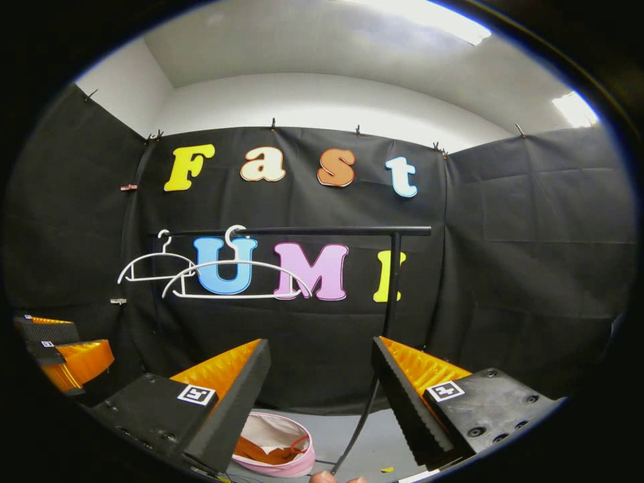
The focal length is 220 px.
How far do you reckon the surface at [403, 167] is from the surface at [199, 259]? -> The distance from the surface at [403, 167] to the surface at [199, 259] is 128.5 centimetres.
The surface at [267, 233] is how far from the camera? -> The camera is separated from the surface at [267, 233] by 46.5 centimetres.
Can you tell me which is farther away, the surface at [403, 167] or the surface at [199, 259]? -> In this photo, of the surface at [403, 167] and the surface at [199, 259], the more distant one is the surface at [403, 167].
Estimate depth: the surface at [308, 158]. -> Seen from the camera, the surface at [308, 158] lies at a depth of 111.2 centimetres.
